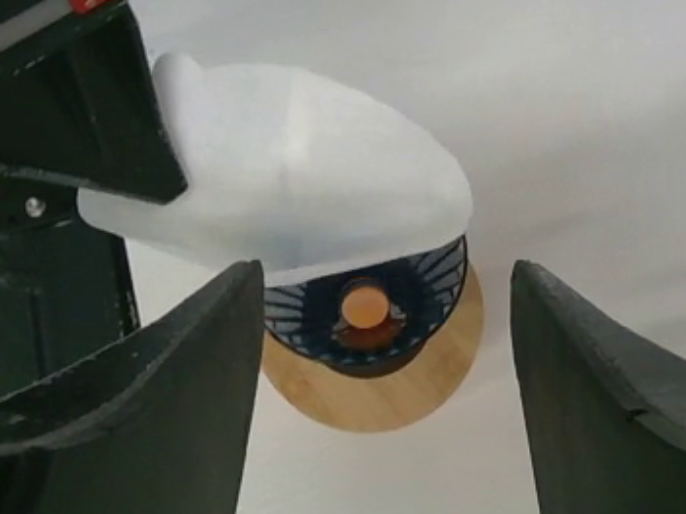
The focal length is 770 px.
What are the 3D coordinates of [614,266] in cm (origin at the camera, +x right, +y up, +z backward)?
(19.2, -0.7, -53.1)

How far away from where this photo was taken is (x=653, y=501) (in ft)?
0.224

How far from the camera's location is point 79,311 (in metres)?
0.555

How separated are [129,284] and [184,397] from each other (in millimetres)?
492

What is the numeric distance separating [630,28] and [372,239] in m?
0.424

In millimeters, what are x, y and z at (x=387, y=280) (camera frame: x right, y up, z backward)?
(23, -11, -393)

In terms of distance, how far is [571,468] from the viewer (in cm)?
10.1

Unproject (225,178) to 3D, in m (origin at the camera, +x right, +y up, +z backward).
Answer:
(-0.043, 0.029, -0.282)

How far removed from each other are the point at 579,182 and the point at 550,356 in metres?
0.470

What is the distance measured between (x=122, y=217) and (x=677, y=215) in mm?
407

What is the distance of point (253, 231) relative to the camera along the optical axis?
29.0 centimetres

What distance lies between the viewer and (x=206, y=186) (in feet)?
0.936

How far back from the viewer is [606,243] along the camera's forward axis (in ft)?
1.762

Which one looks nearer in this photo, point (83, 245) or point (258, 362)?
point (258, 362)

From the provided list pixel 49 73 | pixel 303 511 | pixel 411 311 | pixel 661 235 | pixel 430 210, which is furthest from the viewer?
pixel 661 235

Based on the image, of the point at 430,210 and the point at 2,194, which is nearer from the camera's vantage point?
the point at 430,210

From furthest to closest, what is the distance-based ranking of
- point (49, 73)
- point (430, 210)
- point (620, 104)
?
1. point (620, 104)
2. point (430, 210)
3. point (49, 73)

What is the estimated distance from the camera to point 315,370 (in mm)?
388

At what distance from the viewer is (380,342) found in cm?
37.8

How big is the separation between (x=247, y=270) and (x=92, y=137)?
5.46 inches

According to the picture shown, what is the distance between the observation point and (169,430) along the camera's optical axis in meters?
0.090

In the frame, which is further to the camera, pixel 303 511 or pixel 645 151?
pixel 645 151
